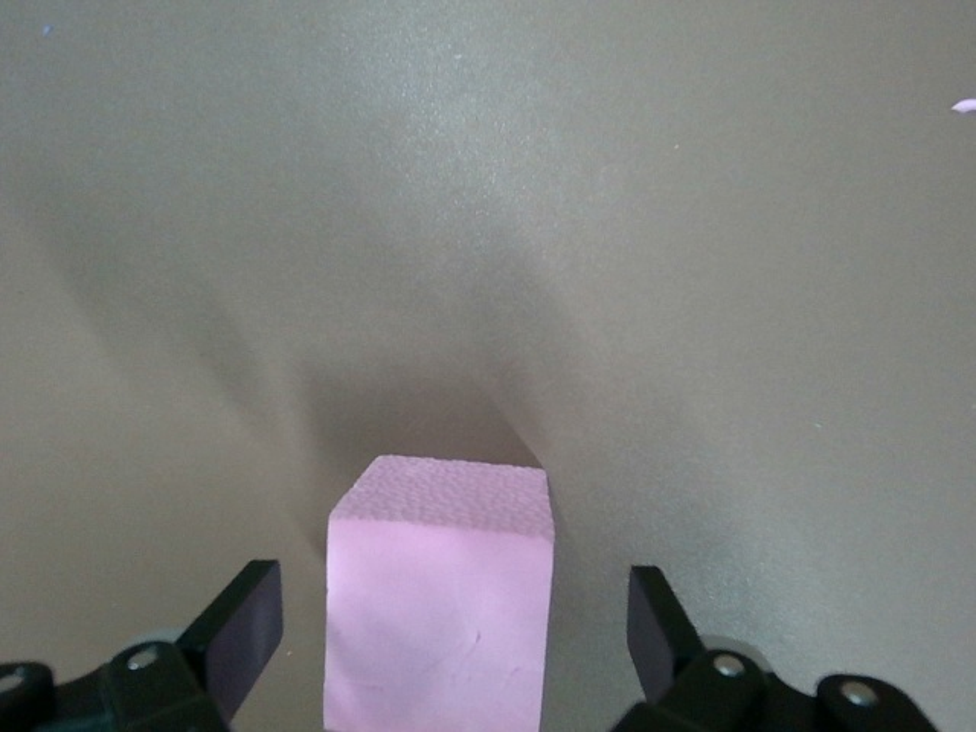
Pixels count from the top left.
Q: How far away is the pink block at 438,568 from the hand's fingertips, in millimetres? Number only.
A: 15
